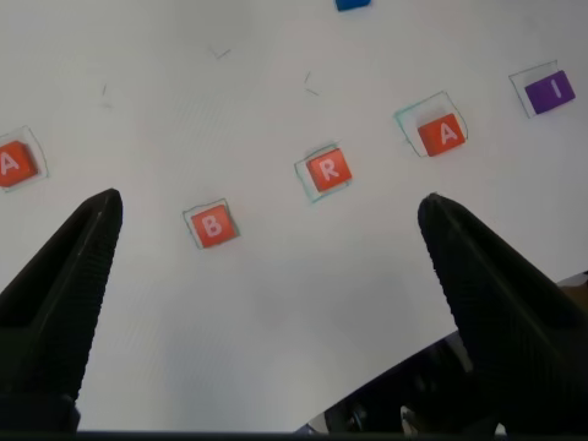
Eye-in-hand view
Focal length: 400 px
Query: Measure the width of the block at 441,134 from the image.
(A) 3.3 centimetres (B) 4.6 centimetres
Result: A
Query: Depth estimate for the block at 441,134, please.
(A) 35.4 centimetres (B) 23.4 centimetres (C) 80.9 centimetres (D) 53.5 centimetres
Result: A
